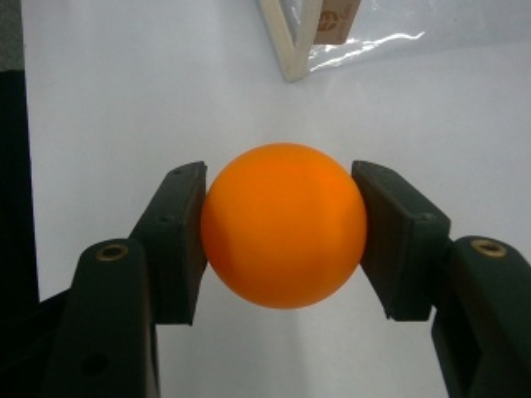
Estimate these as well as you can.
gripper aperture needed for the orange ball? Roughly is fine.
42 millimeters

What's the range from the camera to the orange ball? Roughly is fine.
87 millimeters

